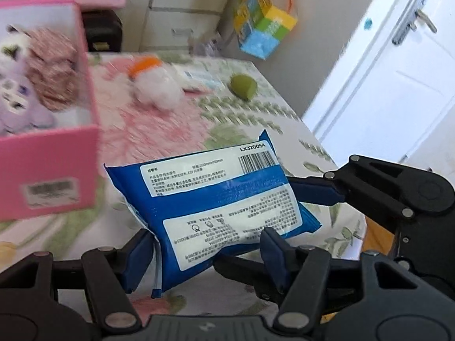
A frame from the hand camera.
which one closer to camera, the purple plush or the green sponge?
the purple plush
Planning a pinch grasp on the green sponge: how wide is it?
50 mm
What's the range from the camera to the blue wipes pack?
174 mm
